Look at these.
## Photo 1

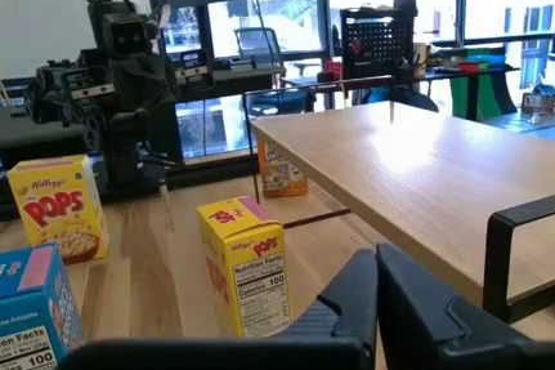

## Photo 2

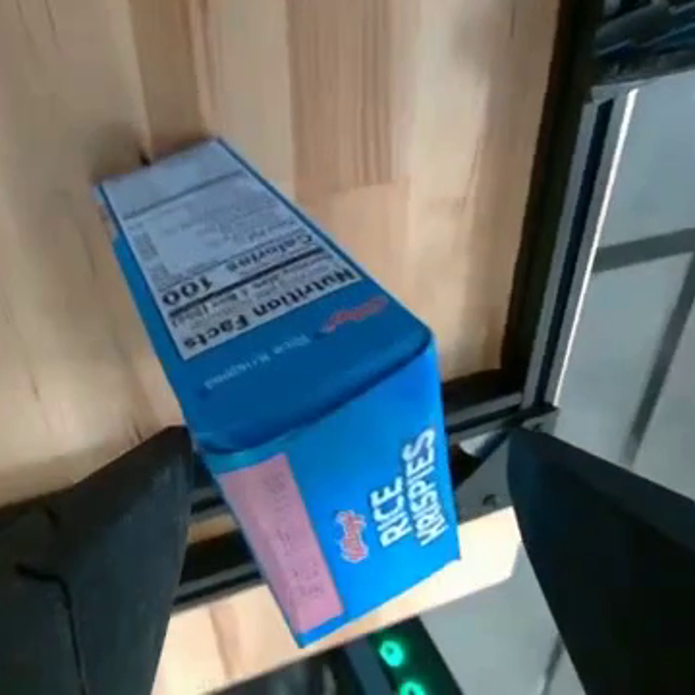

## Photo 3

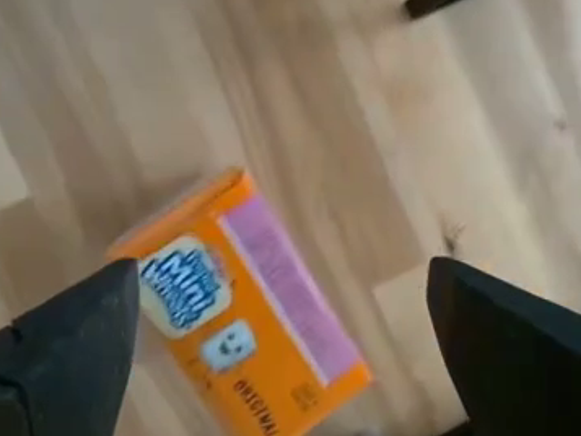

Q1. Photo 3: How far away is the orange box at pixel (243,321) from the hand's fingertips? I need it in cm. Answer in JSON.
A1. {"estimate_cm": 3.4}

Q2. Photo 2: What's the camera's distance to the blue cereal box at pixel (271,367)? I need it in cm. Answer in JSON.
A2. {"estimate_cm": 10.6}

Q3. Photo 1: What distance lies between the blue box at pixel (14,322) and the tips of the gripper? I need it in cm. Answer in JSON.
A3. {"estimate_cm": 21.9}

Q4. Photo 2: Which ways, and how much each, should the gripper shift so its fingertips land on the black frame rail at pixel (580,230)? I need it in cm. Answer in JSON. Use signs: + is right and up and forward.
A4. {"right_cm": 9.9, "up_cm": 1.3, "forward_cm": 14.9}

